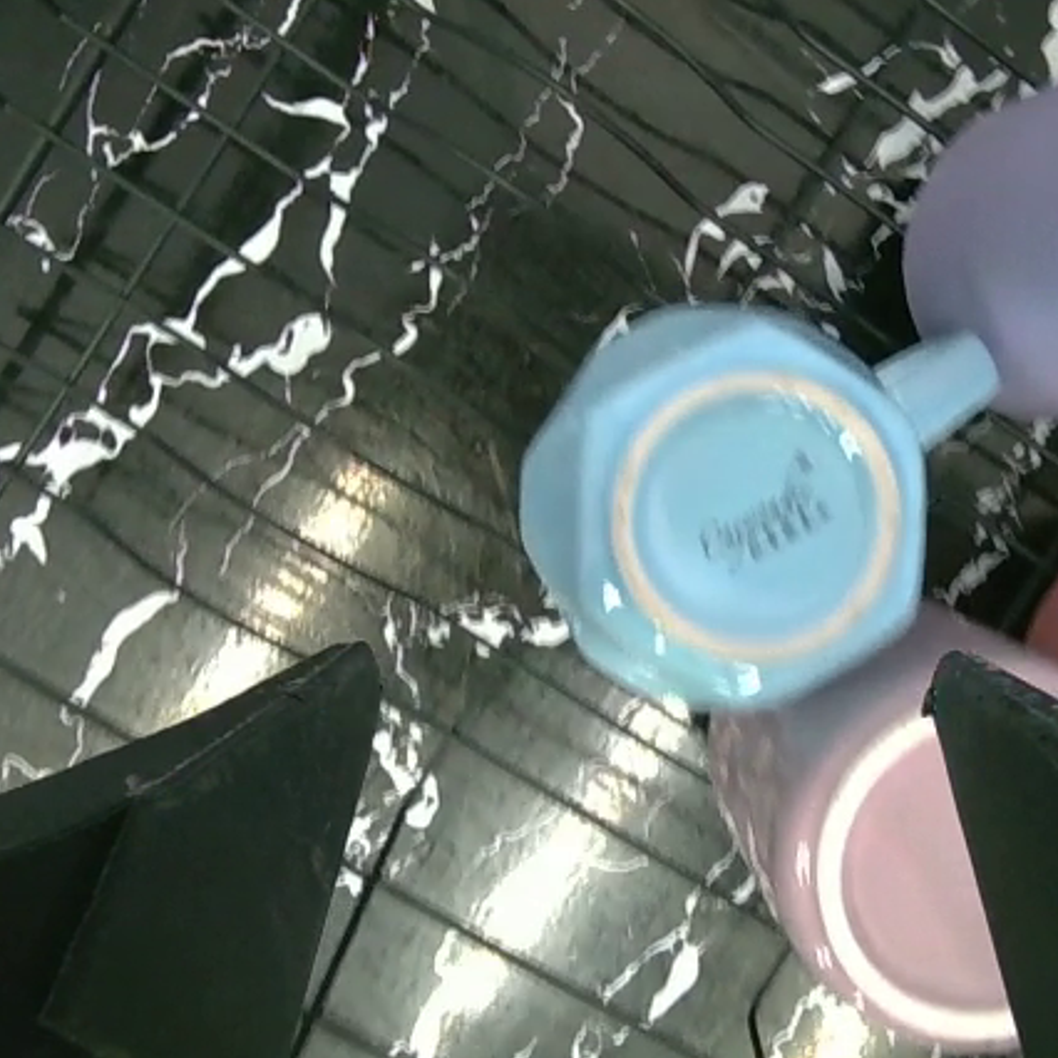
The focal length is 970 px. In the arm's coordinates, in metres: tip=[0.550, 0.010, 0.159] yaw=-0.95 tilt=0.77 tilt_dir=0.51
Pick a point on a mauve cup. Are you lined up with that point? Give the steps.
Mauve cup: pixel (892, 865)
Where the gripper would land if lowered vertically: (651, 644)
Offset right in the picture ~ 0.048 m
Offset up in the picture ~ -0.048 m
Picture right, in the arm's axes = (cos(yaw), sin(yaw)) = (cos(-0.95), sin(-0.95)) = (0.582, -0.813)
Picture up, in the arm's axes = (-sin(yaw), cos(yaw)) = (0.813, 0.582)
Move = offset right * picture right + offset up * picture up = 0.048 * (0.582, -0.813) + (-0.048) * (0.813, 0.582) = (-0.011, -0.067) m
Goal = tip + move = (0.550, 0.010) + (-0.011, -0.067) = (0.539, -0.057) m
Distance to move = sqrt((-0.011)**2 + (-0.067)**2) = 0.068 m
Lined up (within 0.02 m)? 0.068 >= 0.02, so no
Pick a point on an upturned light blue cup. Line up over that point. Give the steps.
Upturned light blue cup: pixel (731, 517)
Where the gripper would land if lowered vertically: (651, 644)
Offset right in the picture ~ 0.013 m
Offset up in the picture ~ 0.021 m
Picture right, in the arm's axes = (cos(yaw), sin(yaw)) = (cos(-0.95), sin(-0.95)) = (0.582, -0.813)
Picture up, in the arm's axes = (-sin(yaw), cos(yaw)) = (0.813, 0.582)
Move = offset right * picture right + offset up * picture up = 0.013 * (0.582, -0.813) + 0.021 * (0.813, 0.582) = (0.025, 0.002) m
Goal = tip + move = (0.550, 0.010) + (0.025, 0.002) = (0.575, 0.012) m
Distance to move = sqrt(0.025**2 + 0.002**2) = 0.025 m
Lined up already (within 0.02 m)? 0.025 >= 0.02, so no
